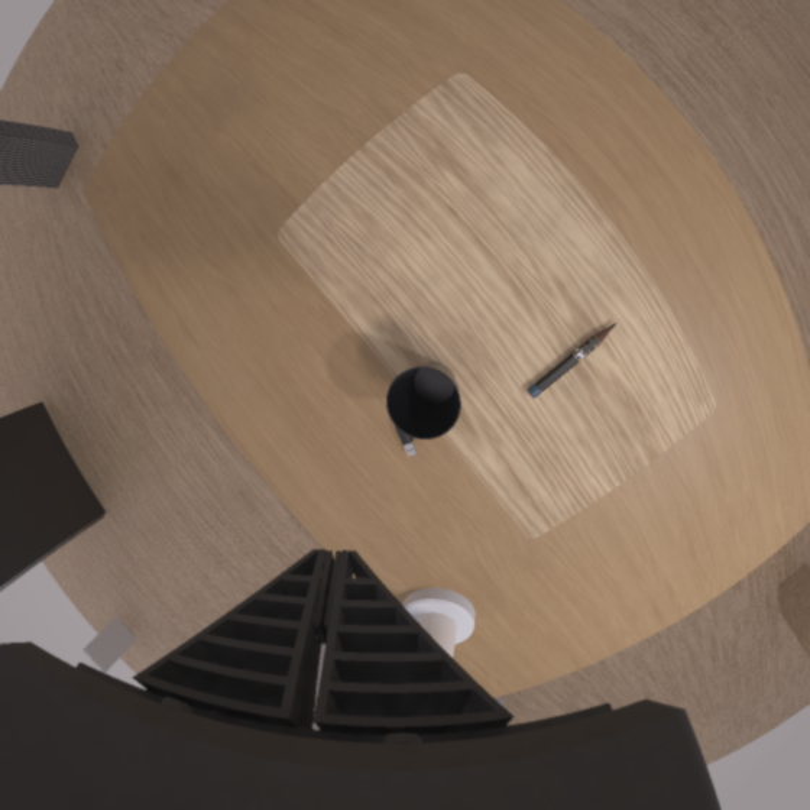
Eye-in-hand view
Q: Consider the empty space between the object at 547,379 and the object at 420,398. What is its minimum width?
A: Roughly 2.4 inches
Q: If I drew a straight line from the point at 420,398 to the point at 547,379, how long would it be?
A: Roughly 4.3 inches
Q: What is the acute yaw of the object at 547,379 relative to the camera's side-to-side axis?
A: Roughly 43°
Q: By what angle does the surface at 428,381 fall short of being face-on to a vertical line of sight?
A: Roughly 0°
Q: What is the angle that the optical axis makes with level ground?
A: Roughly 70°
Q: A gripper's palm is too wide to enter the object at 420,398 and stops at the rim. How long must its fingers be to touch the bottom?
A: Roughly 2.5 inches
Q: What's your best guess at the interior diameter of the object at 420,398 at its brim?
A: Roughly 2.0 inches
